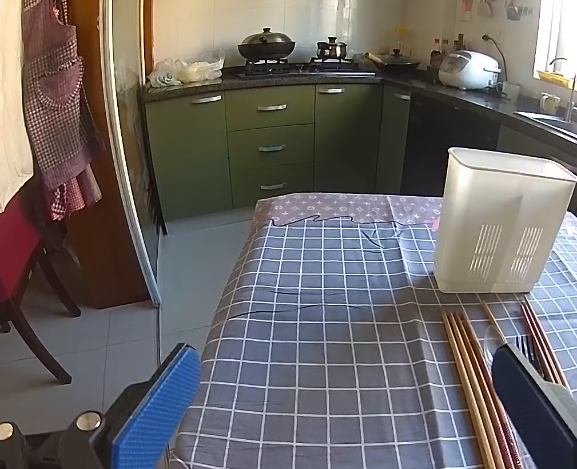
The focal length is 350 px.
pixel (232, 245) observed depth: 1.82 metres.
distance camera to the dark chopsticks @ (539, 344): 0.28 metres.
pixel (345, 197) camera depth: 0.60 metres.
camera-to-pixel (198, 134) distance: 1.70 metres.
range the dark chopsticks @ (539, 344) to pixel (176, 118): 1.72 metres.
depth reading for pixel (567, 382): 0.23 metres.
dist pixel (198, 134) to pixel (567, 382): 1.76 metres.
pixel (176, 118) distance from lens: 1.62 metres.
